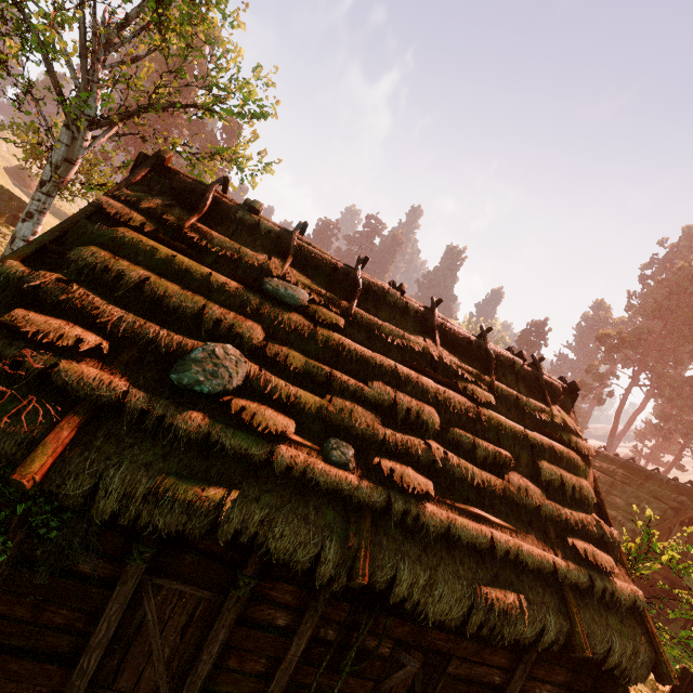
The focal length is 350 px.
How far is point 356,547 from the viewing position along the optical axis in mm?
4773

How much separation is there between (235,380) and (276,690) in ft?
14.9

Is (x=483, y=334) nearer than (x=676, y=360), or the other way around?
(x=483, y=334)

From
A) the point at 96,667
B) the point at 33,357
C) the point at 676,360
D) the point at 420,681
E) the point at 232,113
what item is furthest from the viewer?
the point at 676,360

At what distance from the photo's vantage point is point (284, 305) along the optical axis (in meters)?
6.95

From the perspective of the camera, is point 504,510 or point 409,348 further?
point 409,348

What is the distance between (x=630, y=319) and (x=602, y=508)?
7894 cm

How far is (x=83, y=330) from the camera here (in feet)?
15.5

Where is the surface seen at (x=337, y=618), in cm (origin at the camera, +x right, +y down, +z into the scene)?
(-14, 409, 520)

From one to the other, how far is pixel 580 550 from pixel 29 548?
8.74 meters

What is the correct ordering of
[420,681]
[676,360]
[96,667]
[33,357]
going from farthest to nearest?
1. [676,360]
2. [420,681]
3. [96,667]
4. [33,357]

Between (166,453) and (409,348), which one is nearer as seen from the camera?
(166,453)

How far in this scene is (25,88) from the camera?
11852mm

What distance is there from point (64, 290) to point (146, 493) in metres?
3.12

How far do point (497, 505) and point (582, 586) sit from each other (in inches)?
75.2

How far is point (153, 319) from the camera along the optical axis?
213 inches

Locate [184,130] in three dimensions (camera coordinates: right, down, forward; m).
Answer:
(-25.81, -34.44, 55.25)

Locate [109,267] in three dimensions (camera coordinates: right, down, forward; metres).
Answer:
(-3.69, -1.22, 5.40)

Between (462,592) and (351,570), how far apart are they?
1893mm

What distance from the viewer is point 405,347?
7.92 metres

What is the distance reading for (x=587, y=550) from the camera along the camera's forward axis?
21.7 feet

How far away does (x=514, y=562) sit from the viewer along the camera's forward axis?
19.6 ft

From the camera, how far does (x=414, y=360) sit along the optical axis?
786 centimetres
